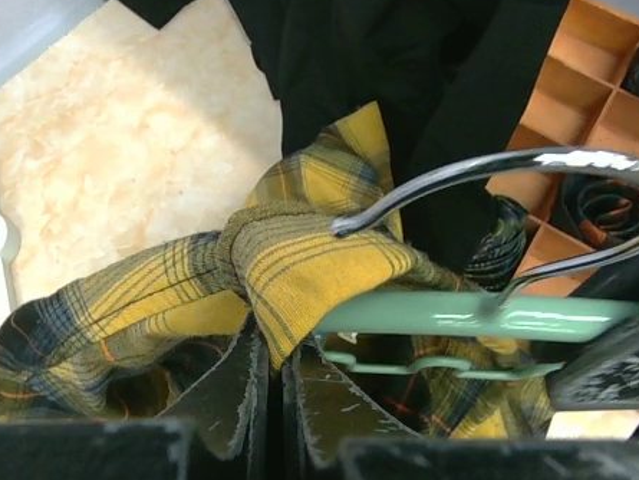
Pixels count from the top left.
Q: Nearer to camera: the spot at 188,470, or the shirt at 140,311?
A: the spot at 188,470
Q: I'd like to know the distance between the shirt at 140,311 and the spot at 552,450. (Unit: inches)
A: 5.7 inches
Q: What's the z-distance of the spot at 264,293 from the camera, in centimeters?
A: 12.2 centimeters
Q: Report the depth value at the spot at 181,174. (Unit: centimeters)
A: 57.2 centimeters
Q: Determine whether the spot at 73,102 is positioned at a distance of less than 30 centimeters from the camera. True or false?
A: false
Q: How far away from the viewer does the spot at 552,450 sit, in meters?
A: 0.034 meters
